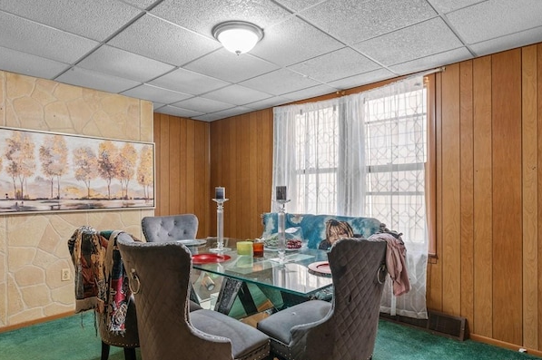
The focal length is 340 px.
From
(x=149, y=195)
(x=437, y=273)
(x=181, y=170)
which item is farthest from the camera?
(x=181, y=170)

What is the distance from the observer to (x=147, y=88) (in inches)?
145

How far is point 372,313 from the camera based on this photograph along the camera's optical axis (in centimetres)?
182

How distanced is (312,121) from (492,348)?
8.99 ft

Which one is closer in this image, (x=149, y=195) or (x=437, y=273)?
(x=437, y=273)

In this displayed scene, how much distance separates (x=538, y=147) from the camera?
8.69ft

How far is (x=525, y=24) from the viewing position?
2.33 metres

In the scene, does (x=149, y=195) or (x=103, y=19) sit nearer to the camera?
(x=103, y=19)

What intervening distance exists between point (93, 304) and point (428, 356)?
2.39m

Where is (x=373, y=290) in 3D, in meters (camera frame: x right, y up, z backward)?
(0.53, -0.57, -1.78)

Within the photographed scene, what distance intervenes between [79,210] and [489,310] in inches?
156

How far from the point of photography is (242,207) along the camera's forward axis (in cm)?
494

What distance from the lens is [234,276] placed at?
202cm

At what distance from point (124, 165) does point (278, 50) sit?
2296mm

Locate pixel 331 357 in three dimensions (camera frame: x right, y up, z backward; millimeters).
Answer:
(303, -888, -1713)

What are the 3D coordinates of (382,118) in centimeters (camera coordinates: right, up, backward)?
(112, 62, -346)

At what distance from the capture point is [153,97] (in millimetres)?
4030

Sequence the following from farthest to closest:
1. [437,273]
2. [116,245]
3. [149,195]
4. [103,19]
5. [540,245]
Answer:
[149,195] > [437,273] > [540,245] > [103,19] > [116,245]

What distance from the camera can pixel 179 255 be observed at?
1479 mm

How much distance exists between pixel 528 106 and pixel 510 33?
61 cm

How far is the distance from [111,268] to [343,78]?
2.69 meters

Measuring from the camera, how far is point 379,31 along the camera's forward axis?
7.91ft
